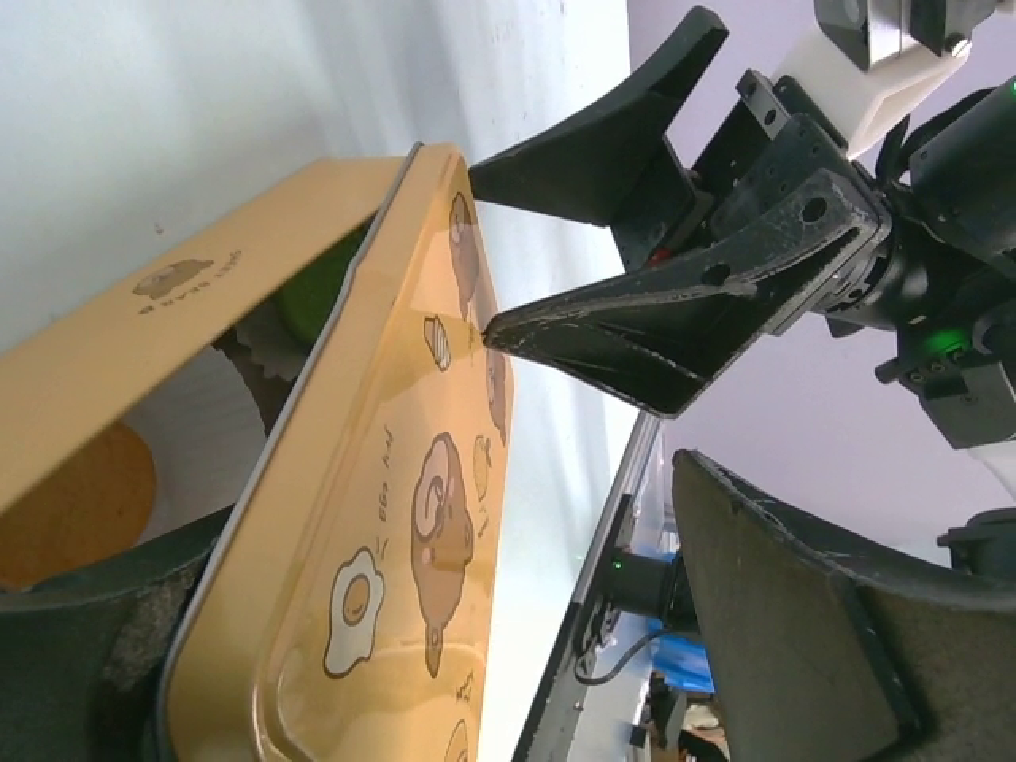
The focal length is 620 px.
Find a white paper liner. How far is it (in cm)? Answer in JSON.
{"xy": [277, 353], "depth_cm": 19.2}
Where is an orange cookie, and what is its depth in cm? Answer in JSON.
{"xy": [86, 515], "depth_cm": 14.1}
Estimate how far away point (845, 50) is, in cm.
21.8
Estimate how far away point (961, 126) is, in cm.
23.5
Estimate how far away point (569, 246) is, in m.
0.469
